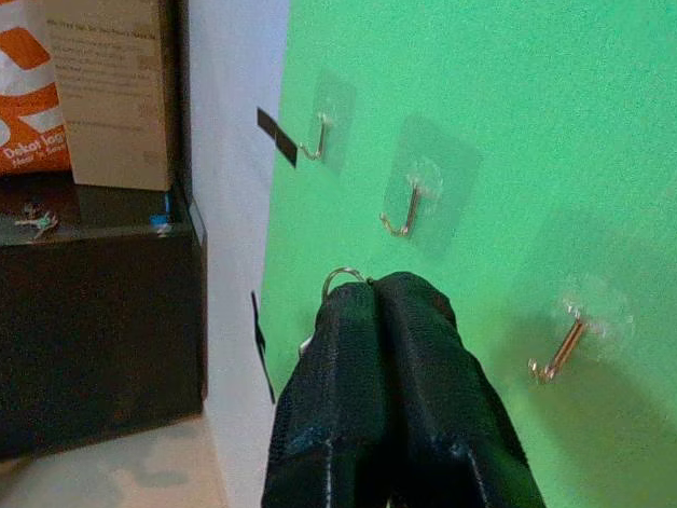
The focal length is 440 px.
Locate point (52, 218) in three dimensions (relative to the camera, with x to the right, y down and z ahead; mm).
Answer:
(-456, -57, 684)

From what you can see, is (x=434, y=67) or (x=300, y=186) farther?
(x=300, y=186)

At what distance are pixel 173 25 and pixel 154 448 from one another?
826 millimetres

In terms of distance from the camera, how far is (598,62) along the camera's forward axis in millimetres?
112

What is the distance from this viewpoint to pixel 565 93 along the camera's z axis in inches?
4.80

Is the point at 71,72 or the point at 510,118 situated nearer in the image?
the point at 510,118

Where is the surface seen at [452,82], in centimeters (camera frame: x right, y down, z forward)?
(4.3, -6.5, 16.2)

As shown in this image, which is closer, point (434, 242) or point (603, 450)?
point (603, 450)

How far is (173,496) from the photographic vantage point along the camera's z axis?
0.861 m

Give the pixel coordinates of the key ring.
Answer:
(341, 279)

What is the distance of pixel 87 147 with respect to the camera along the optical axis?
29.18 inches

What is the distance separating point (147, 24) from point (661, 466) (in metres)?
0.759

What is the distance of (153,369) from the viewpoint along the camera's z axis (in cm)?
85.0

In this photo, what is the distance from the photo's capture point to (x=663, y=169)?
0.335 ft

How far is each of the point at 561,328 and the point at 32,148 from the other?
34.46 inches

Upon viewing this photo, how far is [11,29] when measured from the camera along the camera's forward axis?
644 millimetres

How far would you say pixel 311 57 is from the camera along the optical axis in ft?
0.889

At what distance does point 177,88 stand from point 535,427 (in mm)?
788
